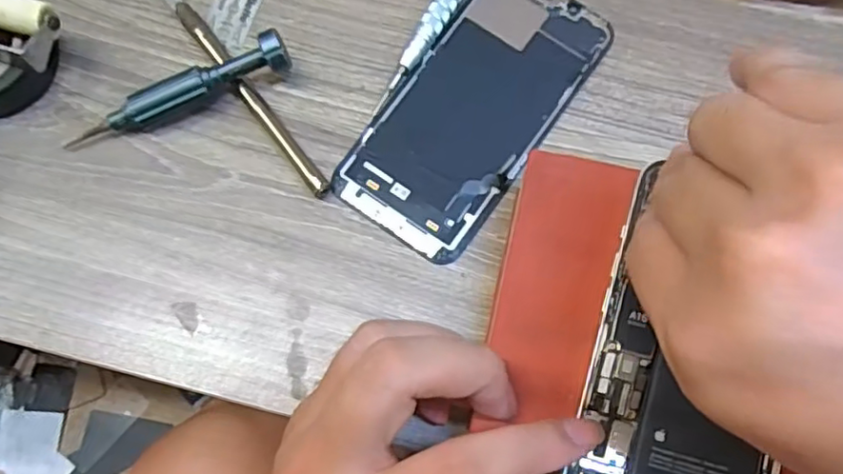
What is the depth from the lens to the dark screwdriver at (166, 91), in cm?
27.9
